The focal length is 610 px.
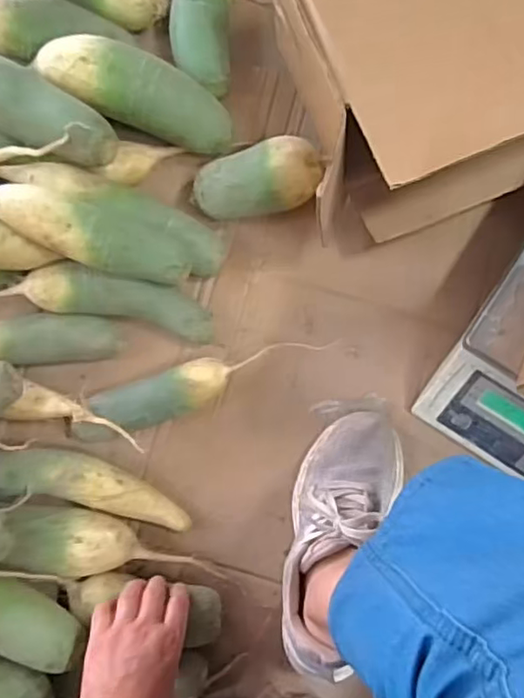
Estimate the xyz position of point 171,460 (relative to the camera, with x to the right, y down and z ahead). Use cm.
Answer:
(-9.1, 11.6, 63.2)

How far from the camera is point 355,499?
0.545 meters

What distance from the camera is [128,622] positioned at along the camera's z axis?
0.507m

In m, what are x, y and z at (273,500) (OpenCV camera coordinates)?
(0.013, 0.157, 0.619)

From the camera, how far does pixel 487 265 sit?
2.079ft

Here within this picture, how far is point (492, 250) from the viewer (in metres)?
0.632

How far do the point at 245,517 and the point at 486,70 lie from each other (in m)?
0.460

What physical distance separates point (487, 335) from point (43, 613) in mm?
459

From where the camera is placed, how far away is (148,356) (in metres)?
0.649

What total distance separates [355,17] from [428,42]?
6.3cm

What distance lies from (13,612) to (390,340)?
1.422ft

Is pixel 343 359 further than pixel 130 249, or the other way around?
pixel 343 359

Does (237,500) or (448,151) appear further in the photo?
(237,500)

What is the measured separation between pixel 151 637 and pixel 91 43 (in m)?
0.523

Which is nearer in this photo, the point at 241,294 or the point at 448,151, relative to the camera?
the point at 448,151

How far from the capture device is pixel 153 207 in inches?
24.16

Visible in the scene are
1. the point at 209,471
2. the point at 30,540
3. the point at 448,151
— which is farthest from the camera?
the point at 209,471

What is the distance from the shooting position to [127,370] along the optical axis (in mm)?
648

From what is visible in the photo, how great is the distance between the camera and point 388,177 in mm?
483

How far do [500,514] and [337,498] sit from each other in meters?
0.232

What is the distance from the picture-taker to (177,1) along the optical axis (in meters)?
0.654

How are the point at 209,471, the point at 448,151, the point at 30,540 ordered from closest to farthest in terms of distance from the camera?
the point at 448,151 → the point at 30,540 → the point at 209,471

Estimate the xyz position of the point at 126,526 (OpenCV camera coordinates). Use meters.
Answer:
(-0.130, 0.175, 0.604)
